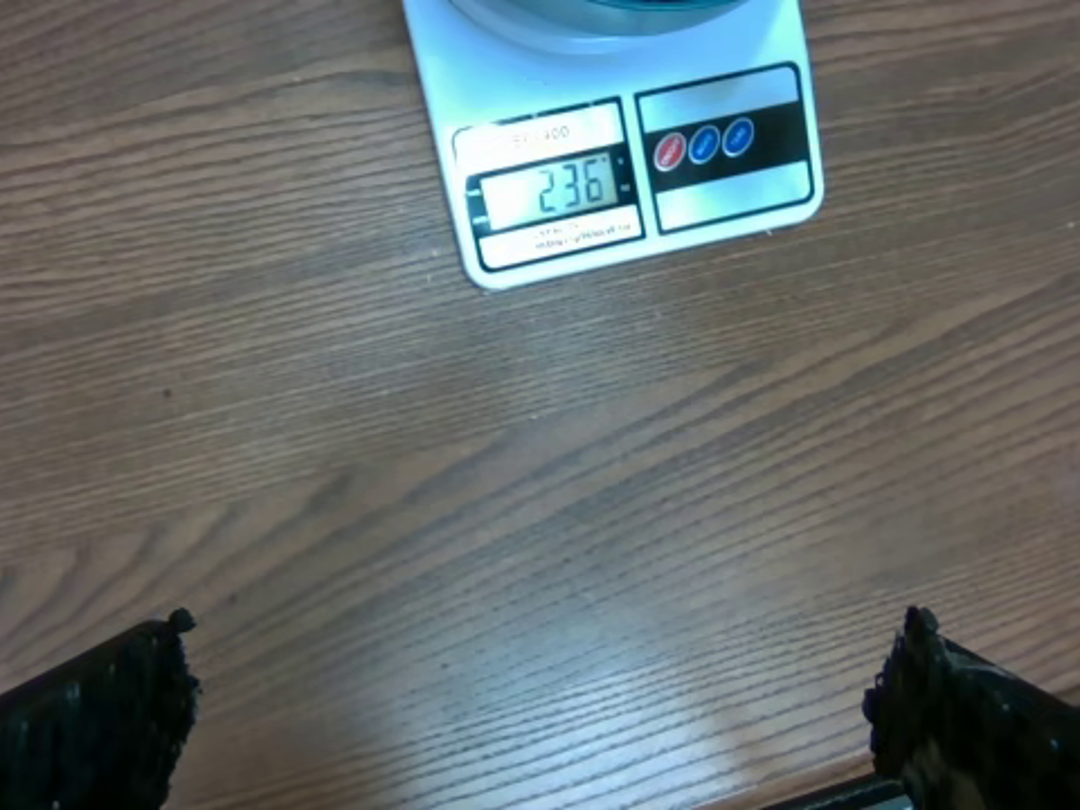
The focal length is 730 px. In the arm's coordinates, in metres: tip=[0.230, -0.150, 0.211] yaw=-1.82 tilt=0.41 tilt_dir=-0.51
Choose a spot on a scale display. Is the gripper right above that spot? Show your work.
Scale display: pixel (570, 187)
Spot straight below the gripper: (489, 453)
Gap right in the image ≈ 0.031 m
Gap up in the image ≈ 0.109 m
Image right, in the arm's axes = (cos(yaw), sin(yaw)) = (cos(-1.82), sin(-1.82)) = (-0.247, -0.969)
Image up, in the arm's axes = (-sin(yaw), cos(yaw)) = (0.969, -0.247)
Move = gap right * image right + gap up * image up = 0.031 * (-0.247, -0.969) + 0.109 * (0.969, -0.247) = (0.098, -0.057) m
Goal = tip + move = (0.230, -0.150) + (0.098, -0.057) = (0.328, -0.207) m
Distance to move = sqrt(0.098^2 + (-0.057)^2) = 0.113 m
Lined up (within 0.02 m)? 0.113 >= 0.02, so no
